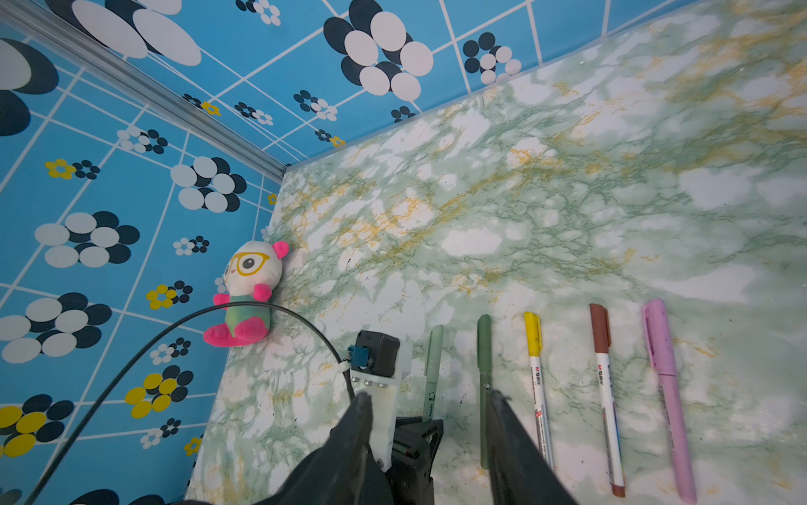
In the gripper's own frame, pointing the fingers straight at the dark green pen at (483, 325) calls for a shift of 7 centimeters right and 13 centimeters down.
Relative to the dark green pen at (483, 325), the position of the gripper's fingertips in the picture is lower.
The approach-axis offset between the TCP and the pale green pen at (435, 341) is 19 centimeters.
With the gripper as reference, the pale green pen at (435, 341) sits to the right.
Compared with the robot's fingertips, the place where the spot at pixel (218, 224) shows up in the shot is higher.
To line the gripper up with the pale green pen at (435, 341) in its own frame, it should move 1 centimeter right and 16 centimeters down.
